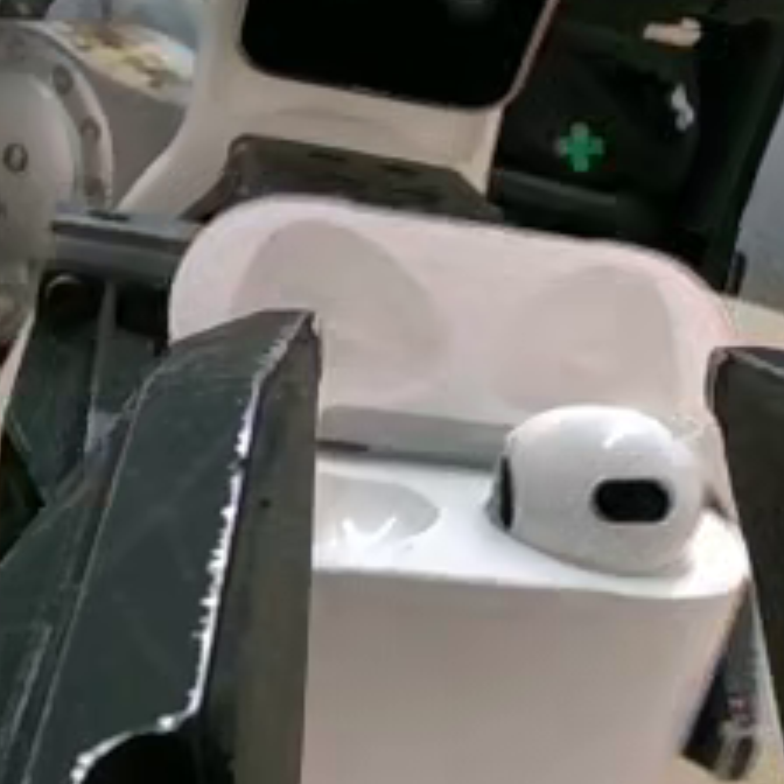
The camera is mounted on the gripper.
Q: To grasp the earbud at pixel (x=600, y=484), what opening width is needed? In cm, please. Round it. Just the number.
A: 2
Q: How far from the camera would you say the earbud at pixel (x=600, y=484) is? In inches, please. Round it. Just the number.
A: 5
